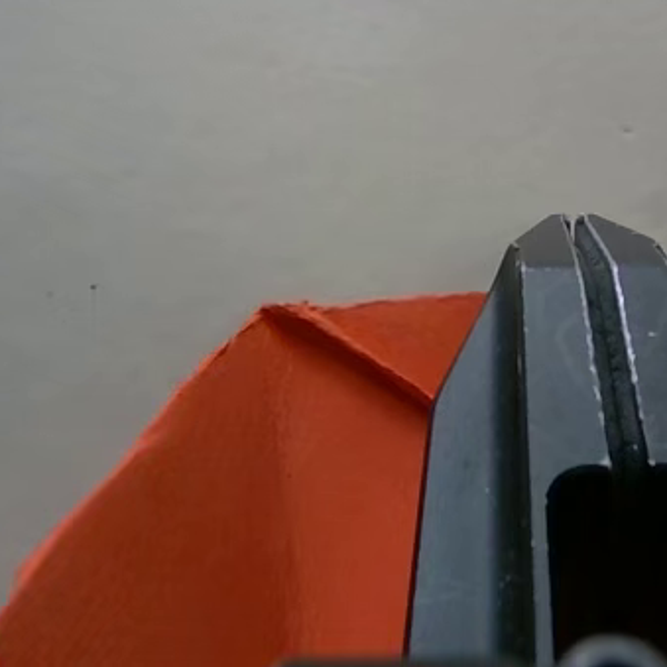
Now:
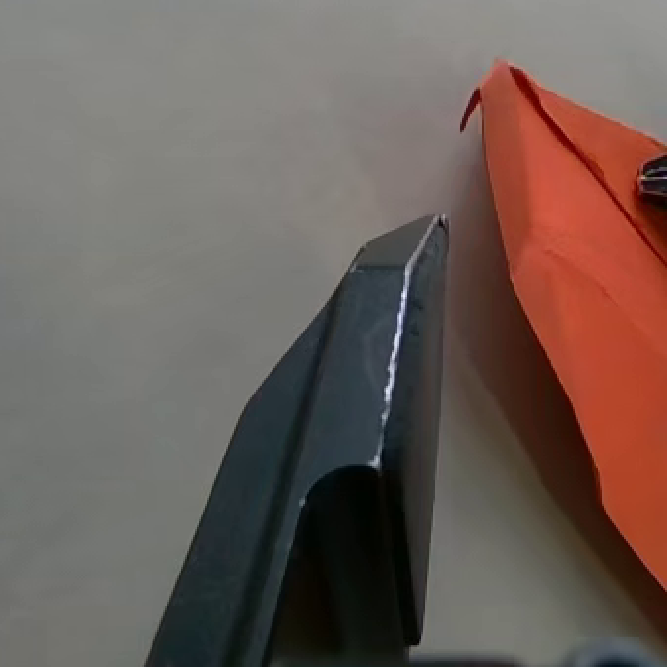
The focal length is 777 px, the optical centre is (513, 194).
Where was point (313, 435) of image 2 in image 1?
on the gripper
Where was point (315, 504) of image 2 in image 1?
on the gripper
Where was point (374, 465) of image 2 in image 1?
on the gripper
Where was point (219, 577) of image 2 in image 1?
on the gripper
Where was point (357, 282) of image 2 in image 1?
on the gripper
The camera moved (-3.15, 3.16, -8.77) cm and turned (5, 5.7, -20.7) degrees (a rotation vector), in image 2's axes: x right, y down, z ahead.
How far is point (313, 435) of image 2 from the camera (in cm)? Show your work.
Same point in image 1: it moves with the camera, so can't triangulate
Depth ≈ 6.2 cm
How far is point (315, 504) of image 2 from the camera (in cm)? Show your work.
Same point in image 1: it moves with the camera, so can't triangulate
Depth ≈ 5.9 cm
